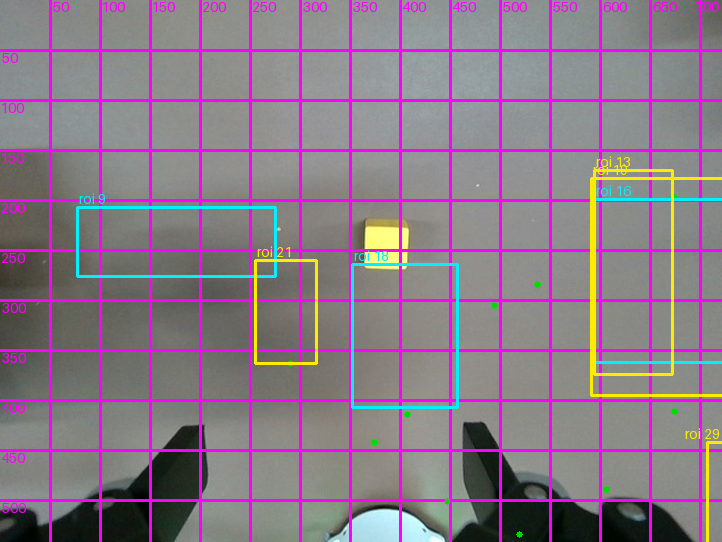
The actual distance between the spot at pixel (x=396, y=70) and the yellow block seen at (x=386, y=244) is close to 19.1 cm.
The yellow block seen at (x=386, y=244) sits 49.6 cm from the camera.
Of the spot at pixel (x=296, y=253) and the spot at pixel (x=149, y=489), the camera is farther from the spot at pixel (x=296, y=253).
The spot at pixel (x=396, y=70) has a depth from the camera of 47.7 cm.
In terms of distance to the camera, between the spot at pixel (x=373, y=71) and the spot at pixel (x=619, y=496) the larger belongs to the spot at pixel (x=619, y=496).
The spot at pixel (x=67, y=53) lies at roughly 47.8 cm from the camera.
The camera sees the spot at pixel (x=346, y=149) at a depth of 50.5 cm.
